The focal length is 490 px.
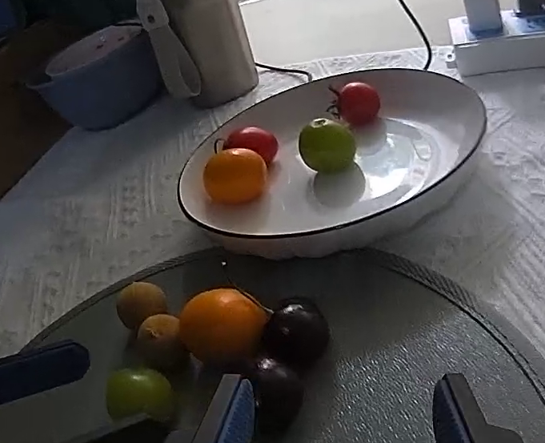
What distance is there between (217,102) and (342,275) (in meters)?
0.27

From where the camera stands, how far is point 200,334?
19.1 cm

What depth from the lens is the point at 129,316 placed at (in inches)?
9.03

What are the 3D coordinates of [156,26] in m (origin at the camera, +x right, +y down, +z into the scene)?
(-0.102, -0.166, 0.391)

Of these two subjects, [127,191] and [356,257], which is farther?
[127,191]

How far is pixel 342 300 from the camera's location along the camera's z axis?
0.695 ft

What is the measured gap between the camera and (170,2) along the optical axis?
38.1 centimetres

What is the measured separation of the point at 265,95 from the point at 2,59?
30.1 cm

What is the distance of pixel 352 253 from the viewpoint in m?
0.23

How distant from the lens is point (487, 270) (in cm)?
19.6

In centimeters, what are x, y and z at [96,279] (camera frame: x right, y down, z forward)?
(-11.3, 3.5, 29.9)

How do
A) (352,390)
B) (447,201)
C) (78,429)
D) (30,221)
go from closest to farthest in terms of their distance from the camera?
(352,390), (78,429), (447,201), (30,221)

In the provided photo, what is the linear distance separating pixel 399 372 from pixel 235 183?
14.5 cm

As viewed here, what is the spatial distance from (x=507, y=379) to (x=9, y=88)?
0.53 meters

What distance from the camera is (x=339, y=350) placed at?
191 mm

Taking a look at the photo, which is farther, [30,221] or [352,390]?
[30,221]

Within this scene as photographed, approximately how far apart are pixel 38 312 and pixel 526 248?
289 mm

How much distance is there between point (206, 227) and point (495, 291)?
0.14m

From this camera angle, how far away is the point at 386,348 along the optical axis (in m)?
0.18

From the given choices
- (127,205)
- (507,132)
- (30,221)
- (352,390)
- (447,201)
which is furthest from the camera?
(30,221)

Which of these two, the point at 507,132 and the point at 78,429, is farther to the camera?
the point at 507,132

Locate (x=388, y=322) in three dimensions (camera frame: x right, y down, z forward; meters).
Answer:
(0.047, 0.041, 0.193)

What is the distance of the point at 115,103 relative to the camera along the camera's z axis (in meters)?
0.48
